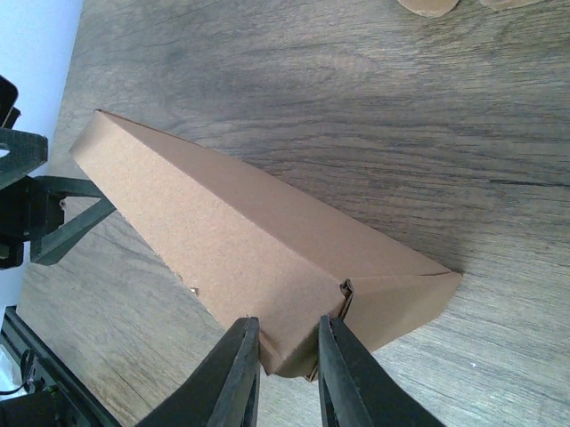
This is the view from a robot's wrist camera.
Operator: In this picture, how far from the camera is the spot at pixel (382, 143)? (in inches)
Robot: 9.3 inches.
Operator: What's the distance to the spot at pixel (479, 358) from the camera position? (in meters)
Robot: 0.185 meters.
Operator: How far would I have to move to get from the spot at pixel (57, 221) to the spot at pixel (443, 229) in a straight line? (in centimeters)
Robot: 27.0 centimeters.
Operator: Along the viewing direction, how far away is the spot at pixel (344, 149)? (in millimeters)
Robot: 254 millimeters.
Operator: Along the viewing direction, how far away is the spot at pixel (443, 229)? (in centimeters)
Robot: 20.5 centimeters.
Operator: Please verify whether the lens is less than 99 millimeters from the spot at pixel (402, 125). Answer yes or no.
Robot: No.
